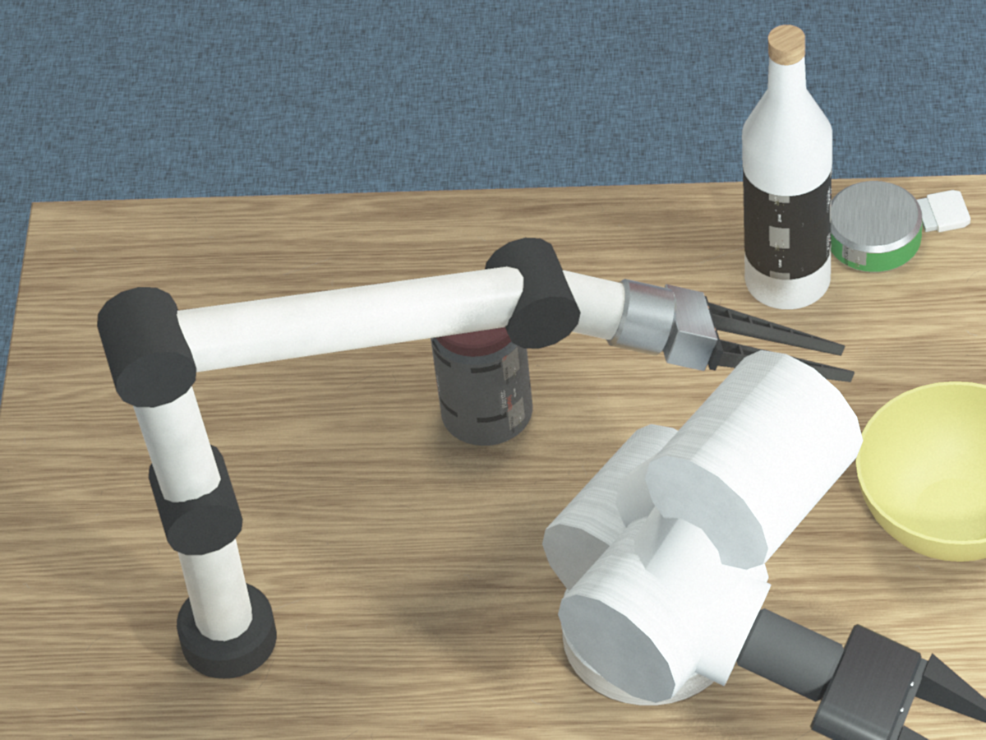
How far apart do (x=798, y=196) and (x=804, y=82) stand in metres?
0.111

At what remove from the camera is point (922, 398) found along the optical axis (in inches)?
107.68

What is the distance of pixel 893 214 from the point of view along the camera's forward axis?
2.899 metres

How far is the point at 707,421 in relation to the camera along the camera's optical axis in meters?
2.353

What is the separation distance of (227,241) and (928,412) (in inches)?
26.42

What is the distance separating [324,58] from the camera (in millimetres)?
4014

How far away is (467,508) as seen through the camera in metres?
2.773

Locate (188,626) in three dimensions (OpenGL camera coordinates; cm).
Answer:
(-24.9, -21.0, -267.5)

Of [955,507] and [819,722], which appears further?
[955,507]

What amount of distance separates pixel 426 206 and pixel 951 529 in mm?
592

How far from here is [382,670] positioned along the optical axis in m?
2.676

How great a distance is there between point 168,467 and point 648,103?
1560 mm

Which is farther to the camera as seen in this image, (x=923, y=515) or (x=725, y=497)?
(x=923, y=515)

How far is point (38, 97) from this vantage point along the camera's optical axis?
4008 mm

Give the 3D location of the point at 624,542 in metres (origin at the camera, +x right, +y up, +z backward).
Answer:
(0.099, -0.129, -2.451)

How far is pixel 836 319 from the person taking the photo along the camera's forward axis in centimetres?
287.4

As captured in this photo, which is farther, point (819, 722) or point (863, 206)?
point (863, 206)

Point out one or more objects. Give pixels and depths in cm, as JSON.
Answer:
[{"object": "jar", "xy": [482, 386], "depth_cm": 274.3}, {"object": "can", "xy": [875, 226], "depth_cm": 289.2}]
